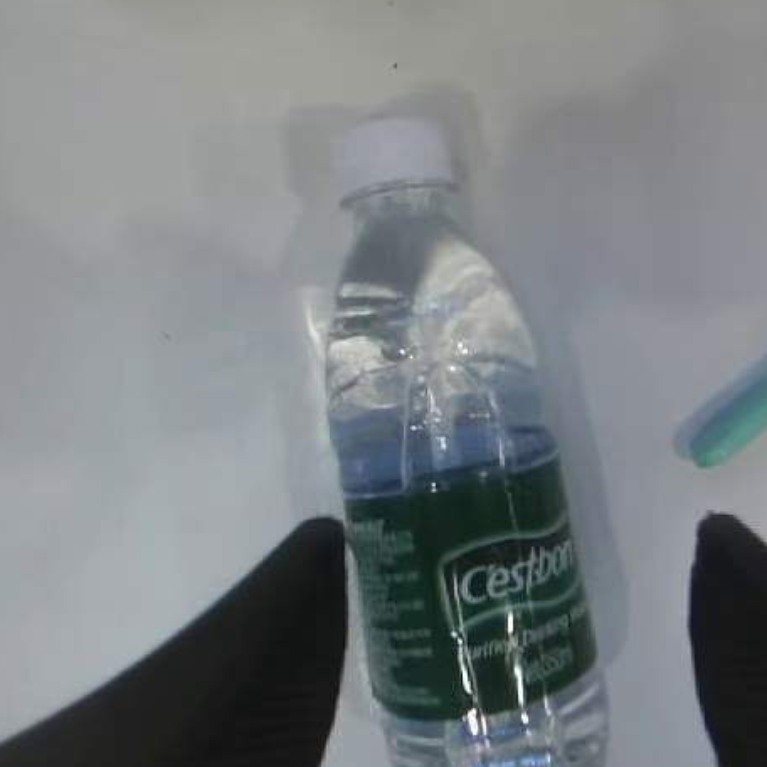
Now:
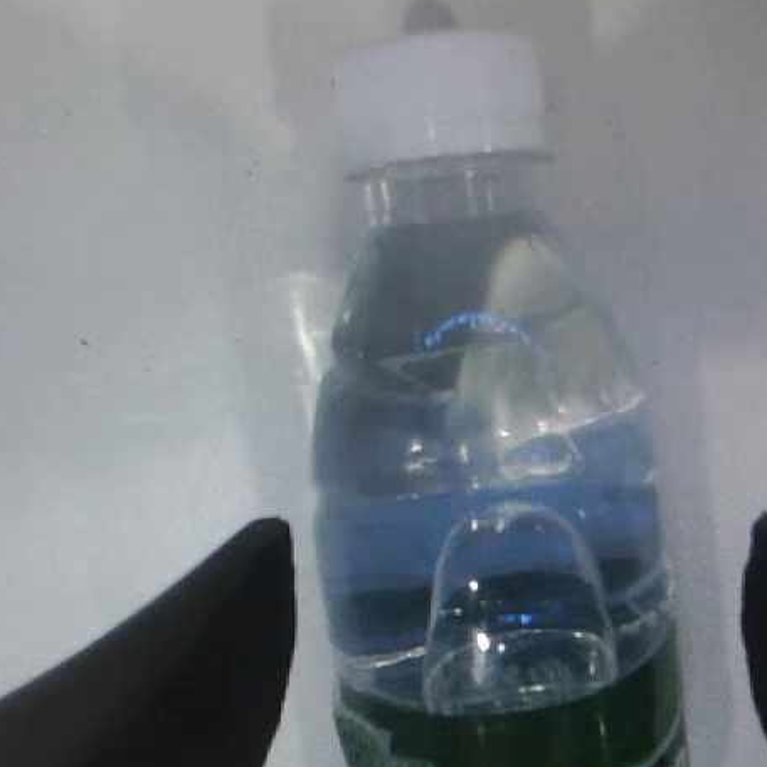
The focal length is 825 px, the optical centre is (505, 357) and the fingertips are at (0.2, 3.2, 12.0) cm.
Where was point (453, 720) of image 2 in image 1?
[420, 495]
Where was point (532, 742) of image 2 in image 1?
[466, 502]
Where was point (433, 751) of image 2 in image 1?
[409, 522]
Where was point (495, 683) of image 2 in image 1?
[443, 467]
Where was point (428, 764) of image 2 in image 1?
[407, 532]
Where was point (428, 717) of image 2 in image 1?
[405, 497]
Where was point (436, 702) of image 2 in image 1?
[409, 487]
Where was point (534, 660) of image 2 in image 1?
[465, 453]
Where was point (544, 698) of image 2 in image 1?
[472, 474]
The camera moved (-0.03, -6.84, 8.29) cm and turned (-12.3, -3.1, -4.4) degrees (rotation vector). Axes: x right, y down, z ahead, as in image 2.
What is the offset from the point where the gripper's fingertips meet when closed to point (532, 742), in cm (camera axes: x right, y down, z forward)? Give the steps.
Match in image 1: (466, 502)
Lens distortion: small
Without the rotation = (466, 502) rotated by (12.3, 3.1, 4.4) degrees = (507, 322)
Disparity in y = 322 − 742 = -420 px
Pixels from centre = 322 − 357 = -35 px
Depth = (focal length × move down − pixels from centre × move ahead) / disparity = (825 × (-6.84) − (-35) × 8.29) / (-420) = (-5643 − (-290.15)) / (-420) = -5352.85 / (-420) = 12.7 cm
Right of the camera = (x − centre x) × depth / focal length = (532 − 505) × 12.7 / 825 = 0.4 cm
Down from the camera = (y − centre y) × depth / focal length = (742 − 357) × 12.7 / 825 = 5.9 cm
Offset = (right, down, depth) − fingertips = (0.4, 5.9, 12.7) − (0.2, 3.2, 12.0) = (0.2, 2.7, 0.7) cm
Between the fingers? no
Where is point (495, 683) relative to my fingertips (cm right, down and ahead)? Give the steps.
Match in image 1: (443, 467)
Lens distortion: small
Without the rotation = (443, 467) rotated by (12.3, 3.1, 4.4) degrees = (487, 286)
Disparity in y = 286 − 683 = -397 px
Pixels from centre = 286 − 357 = -71 px
Depth = (focal length × move down − pixels from centre × move ahead) / disparity = (825 × (-6.84) − (-71) × 8.29) / (-397) = (-5643 − (-588.59)) / (-397) = -5054.41 / (-397) = 12.7 cm
Right of the camera = (x − centre x) × depth / focal length = (495 − 505) × 12.7 / 825 = -0.2 cm
Down from the camera = (y − centre y) × depth / focal length = (683 − 357) × 12.7 / 825 = 5.0 cm
Offset = (right, down, depth) − fingertips = (-0.2, 5.0, 12.7) − (0.2, 3.2, 12.0) = (-0.4, 1.8, 0.7) cm
Between the fingers? no
